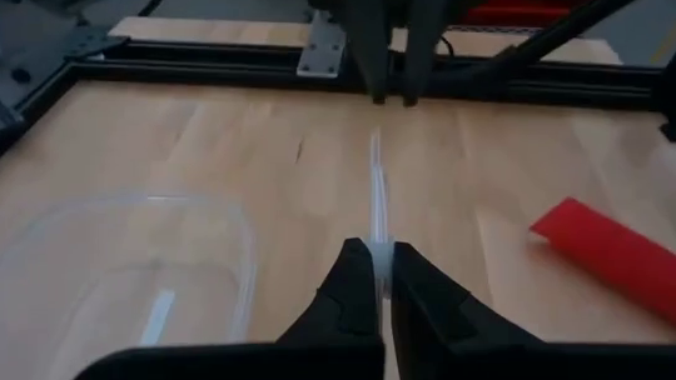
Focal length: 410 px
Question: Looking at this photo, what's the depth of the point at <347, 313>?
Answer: Approximately 6.7 centimetres

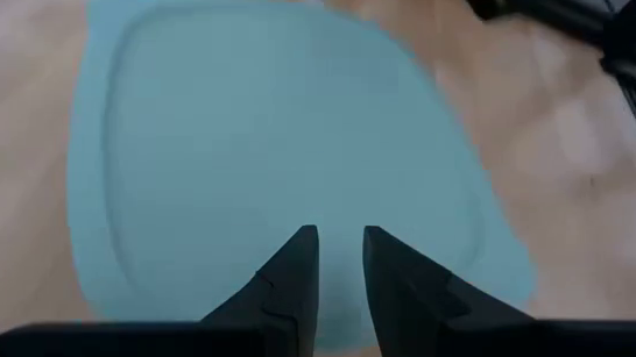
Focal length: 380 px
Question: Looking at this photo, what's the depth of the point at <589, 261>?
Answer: Approximately 27.2 centimetres

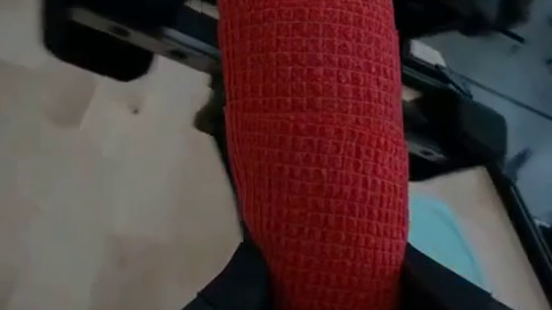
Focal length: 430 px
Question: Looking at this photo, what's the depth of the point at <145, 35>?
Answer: Approximately 14.5 centimetres

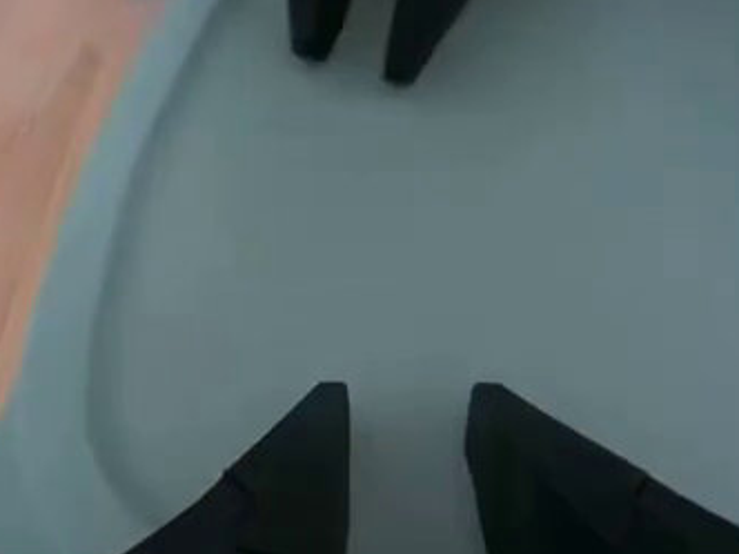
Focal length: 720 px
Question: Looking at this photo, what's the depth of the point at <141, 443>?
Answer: Approximately 11.8 centimetres

